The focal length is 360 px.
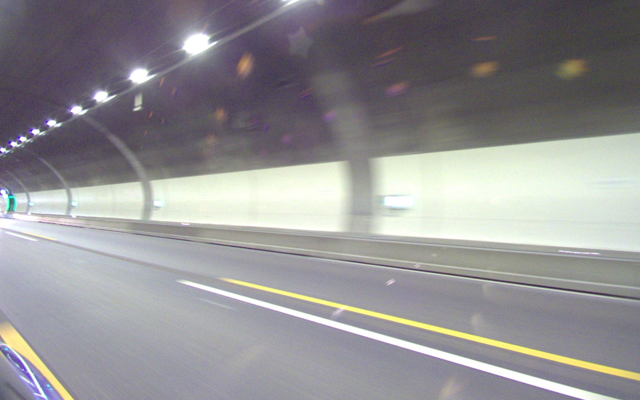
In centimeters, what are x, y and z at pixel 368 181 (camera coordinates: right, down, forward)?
(194, -73, 1439)

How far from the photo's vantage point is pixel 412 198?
13270 millimetres

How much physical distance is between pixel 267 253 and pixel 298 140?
22.7 feet

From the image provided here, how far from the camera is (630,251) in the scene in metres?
9.22

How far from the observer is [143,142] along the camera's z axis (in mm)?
23366

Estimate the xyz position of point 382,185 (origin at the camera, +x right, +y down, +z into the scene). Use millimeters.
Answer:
(2452, -556, 14018)

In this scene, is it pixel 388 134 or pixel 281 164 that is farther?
pixel 281 164

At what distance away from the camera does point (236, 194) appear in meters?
20.1

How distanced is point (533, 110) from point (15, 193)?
7163cm

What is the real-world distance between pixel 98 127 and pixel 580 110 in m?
27.0

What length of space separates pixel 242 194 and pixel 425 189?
1064 centimetres

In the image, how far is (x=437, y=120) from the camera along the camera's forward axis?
1183 centimetres

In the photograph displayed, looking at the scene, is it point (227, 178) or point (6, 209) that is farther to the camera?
point (6, 209)

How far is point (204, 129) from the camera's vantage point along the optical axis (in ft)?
61.8

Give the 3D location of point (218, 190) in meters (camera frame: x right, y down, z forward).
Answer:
(-6.07, -0.54, 21.12)

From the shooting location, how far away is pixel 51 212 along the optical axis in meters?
44.5

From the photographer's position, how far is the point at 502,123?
10.8 metres

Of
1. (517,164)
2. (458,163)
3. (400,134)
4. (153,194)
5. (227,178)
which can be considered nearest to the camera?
(517,164)

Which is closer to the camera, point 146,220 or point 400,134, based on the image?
point 400,134

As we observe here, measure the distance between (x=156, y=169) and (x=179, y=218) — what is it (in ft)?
13.0

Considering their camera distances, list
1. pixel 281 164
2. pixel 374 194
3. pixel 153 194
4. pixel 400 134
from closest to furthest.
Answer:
pixel 400 134 < pixel 374 194 < pixel 281 164 < pixel 153 194

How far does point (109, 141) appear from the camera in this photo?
25568 mm

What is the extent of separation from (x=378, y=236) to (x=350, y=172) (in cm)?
284
